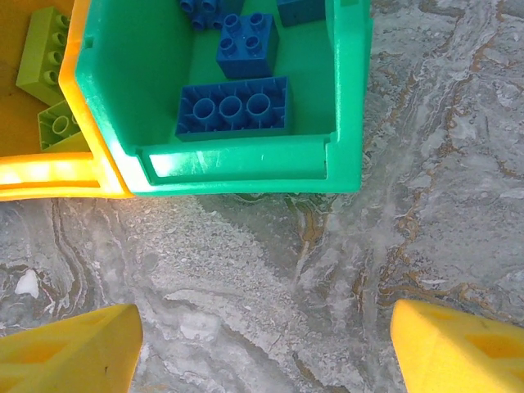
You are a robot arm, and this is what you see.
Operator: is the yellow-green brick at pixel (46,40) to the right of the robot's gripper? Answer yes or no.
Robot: No.
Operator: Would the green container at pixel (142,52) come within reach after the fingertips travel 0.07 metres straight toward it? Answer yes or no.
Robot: No.
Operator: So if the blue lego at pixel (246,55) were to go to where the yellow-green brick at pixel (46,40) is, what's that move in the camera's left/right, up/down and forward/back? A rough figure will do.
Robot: 0.14 metres to the left, then 0.03 metres up, then 0.03 metres forward.
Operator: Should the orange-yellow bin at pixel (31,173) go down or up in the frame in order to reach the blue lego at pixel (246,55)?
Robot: Up.
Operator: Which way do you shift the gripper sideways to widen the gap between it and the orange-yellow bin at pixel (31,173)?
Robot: Right.
